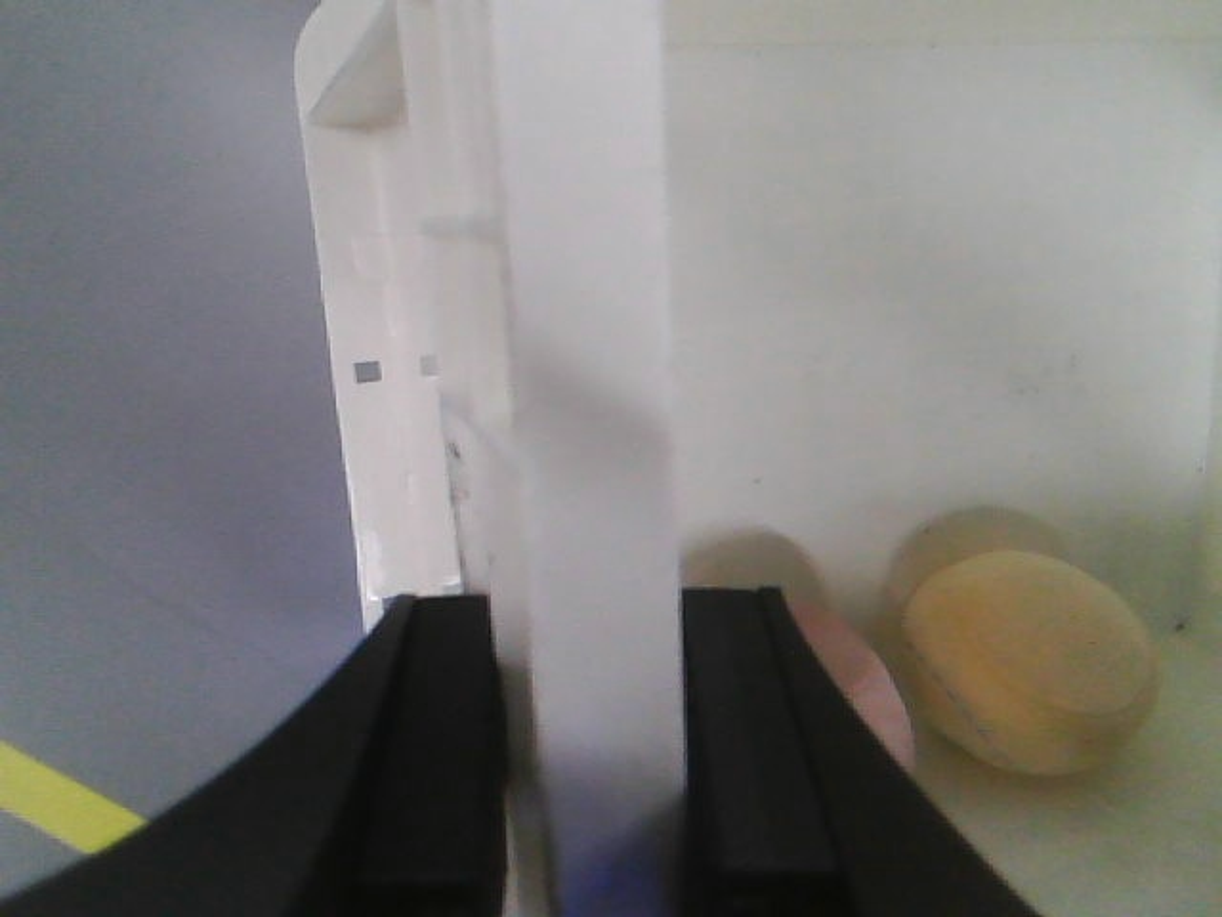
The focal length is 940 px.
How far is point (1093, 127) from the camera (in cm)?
36.1
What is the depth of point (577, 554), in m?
0.079
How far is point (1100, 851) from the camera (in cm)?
28.9
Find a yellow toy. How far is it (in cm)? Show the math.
Position in the image: (1030, 660)
Endpoints: (950, 738), (1098, 581)
Apparent size = sqrt((1098 - 950)^2 + (738 - 581)^2) = 216 px
Physical size: about 7.7 cm
Distance = focal length * physical size / apparent size = 940 * 7.7 / 216 = 33.5 cm
